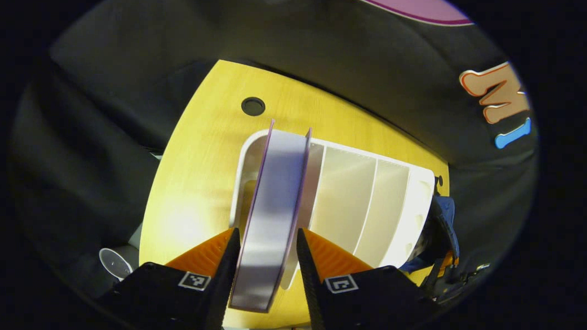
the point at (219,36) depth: 265 millimetres
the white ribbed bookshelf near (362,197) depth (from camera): 232 millimetres
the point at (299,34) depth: 245 millimetres
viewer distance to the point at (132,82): 244 millimetres
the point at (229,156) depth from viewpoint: 345 millimetres
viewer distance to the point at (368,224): 303 millimetres
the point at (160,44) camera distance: 204 millimetres
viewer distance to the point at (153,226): 248 millimetres
